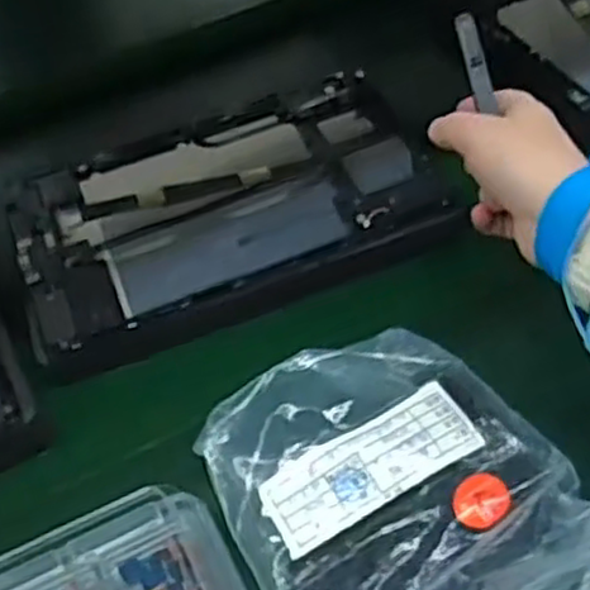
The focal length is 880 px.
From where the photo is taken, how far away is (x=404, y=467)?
1.249 feet

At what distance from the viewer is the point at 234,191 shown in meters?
0.538

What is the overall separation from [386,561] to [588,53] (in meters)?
0.367

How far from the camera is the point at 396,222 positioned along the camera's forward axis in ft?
1.625

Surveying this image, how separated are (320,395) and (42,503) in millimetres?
142

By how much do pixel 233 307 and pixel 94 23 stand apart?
2.846 ft

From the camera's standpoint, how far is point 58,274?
508 mm

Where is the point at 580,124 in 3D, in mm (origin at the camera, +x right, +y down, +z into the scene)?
(174, -103, 526)

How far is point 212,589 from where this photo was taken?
364 mm

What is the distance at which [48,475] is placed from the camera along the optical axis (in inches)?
17.15

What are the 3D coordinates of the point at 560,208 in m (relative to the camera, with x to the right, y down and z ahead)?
(0.111, -0.036, 0.359)

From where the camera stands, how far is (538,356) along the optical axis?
0.424 meters

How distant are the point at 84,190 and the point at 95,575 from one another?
0.856 ft

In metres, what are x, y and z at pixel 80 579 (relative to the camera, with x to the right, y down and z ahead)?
(-0.086, 0.116, 0.368)

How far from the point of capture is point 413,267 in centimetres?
47.5

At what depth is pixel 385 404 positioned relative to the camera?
15.85 inches

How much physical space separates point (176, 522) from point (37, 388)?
12.4cm
